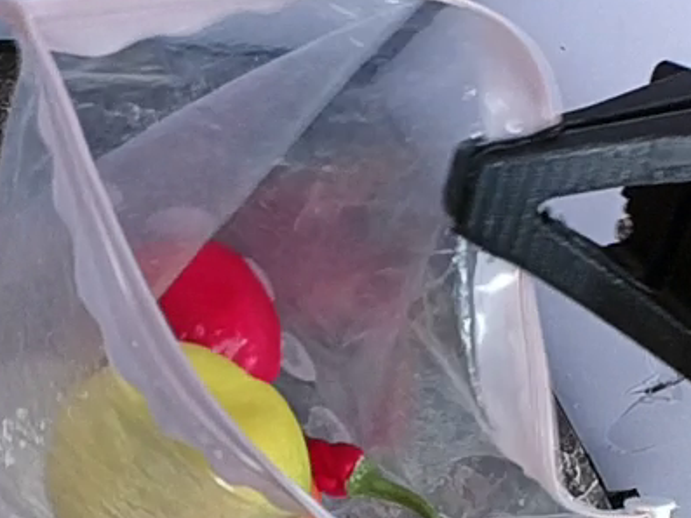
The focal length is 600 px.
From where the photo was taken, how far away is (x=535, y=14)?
2.276ft

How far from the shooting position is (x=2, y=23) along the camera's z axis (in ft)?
1.470

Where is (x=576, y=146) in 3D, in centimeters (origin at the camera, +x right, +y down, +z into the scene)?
(4.3, -2.1, 10.5)

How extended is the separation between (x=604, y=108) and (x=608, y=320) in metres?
0.045

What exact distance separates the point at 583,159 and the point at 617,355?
0.692 metres

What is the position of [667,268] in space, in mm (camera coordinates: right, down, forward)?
(78, 3, 130)

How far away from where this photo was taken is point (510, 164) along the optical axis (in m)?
0.107

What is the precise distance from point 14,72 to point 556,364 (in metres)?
0.717

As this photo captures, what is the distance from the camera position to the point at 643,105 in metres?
0.114

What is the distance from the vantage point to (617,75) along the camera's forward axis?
0.645 meters

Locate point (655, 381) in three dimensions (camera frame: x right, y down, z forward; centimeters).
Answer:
(39.4, 15.8, 68.2)

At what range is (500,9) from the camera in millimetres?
720

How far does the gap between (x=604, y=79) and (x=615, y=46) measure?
0.043 m

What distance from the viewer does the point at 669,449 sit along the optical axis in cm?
68.2

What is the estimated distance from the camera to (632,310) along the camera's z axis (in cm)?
11.8

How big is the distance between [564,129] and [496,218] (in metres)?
0.023

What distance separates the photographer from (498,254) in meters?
0.115
